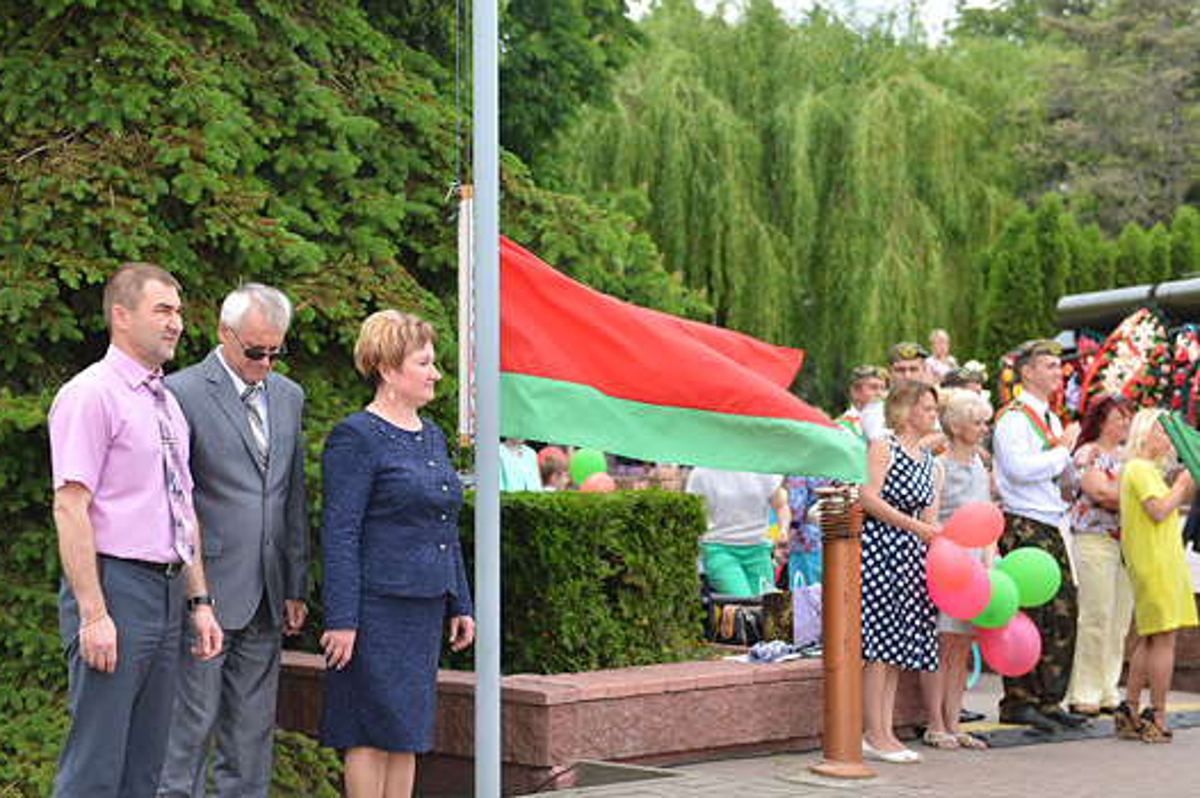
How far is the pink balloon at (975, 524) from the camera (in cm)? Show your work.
Edge pixels: (941, 525), (1004, 525)
True size ≈ 32.5 cm
Apparent size = 1004 - 941 = 63 px
Focal length ≈ 1940 px
Depth = focal length · true size / apparent size = 1940 · 32.5 / 63 = 1000.8 cm
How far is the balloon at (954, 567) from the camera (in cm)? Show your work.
Edge pixels: (946, 538), (946, 592)
True size ≈ 28.1 cm
Apparent size = 592 - 538 = 54 px
Depth = focal length · true size / apparent size = 1940 · 28.1 / 54 = 1009.5 cm
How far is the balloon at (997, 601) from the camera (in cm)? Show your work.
Edge pixels: (999, 568), (978, 628)
True size ≈ 34.3 cm
Apparent size = √((999 - 978)² + (628 - 568)²) = 64 px
Depth = focal length · true size / apparent size = 1940 · 34.3 / 64 = 1039.7 cm
